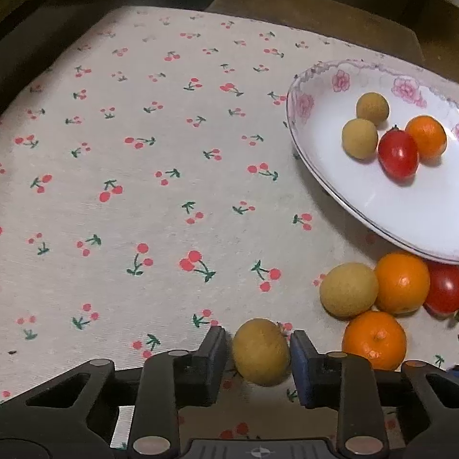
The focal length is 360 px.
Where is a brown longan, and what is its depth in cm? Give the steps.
Location: (261, 352)
Endpoints: (259, 318), (262, 386)
Size in the image = √((262 − 259)² + (386 − 318)²) = 68 px
Physical size ≈ 3.0 cm
Distance from the camera = focal length × physical size / size in the image = 360 × 3.0 / 68 = 15.9 cm
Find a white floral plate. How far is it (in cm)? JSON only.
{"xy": [444, 215], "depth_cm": 23.7}
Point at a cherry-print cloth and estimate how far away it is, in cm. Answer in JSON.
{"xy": [117, 201], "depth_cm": 19.8}
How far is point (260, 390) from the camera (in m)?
0.169
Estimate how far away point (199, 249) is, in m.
0.196
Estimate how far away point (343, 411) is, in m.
0.074
